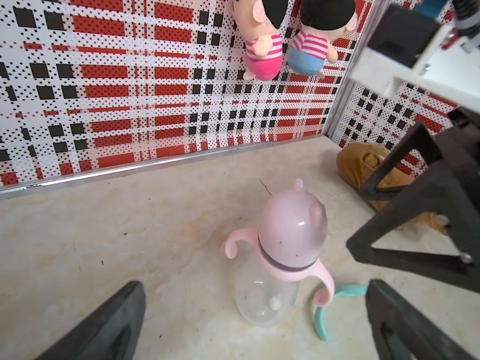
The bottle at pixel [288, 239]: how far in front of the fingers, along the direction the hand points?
0.095 meters
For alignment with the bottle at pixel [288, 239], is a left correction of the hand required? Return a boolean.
false
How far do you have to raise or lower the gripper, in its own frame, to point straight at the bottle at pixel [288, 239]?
0.066 meters down
